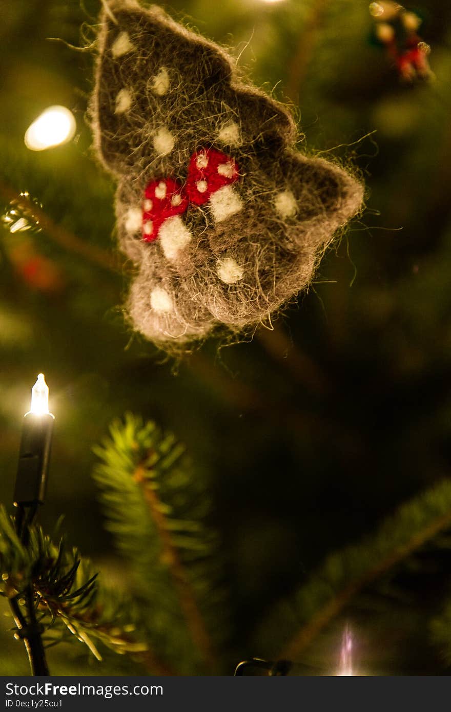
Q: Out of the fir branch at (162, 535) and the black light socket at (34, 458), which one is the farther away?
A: The fir branch.
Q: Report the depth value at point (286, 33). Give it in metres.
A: 0.234 m.
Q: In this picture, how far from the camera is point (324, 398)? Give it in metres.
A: 0.300 m.
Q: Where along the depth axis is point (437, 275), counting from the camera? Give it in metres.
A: 0.266 m.
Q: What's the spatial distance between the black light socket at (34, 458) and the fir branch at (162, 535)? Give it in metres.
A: 0.069 m.
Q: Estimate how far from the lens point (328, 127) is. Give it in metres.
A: 0.239 m.
